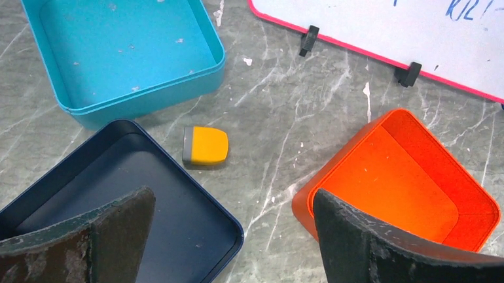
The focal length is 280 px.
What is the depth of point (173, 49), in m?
0.37
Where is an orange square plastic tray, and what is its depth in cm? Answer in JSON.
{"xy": [425, 177], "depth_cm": 39.1}
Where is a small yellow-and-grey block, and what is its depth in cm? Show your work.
Location: (206, 145)
Opposite edges: (183, 145), (228, 145)
Size in the image = 228 - 183 = 45 px
Physical size ≈ 5.2 cm
Depth = focal length * physical size / size in the image = 280 * 5.2 / 45 = 32.4 cm
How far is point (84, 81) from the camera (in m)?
0.34
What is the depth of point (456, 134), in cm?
42.0
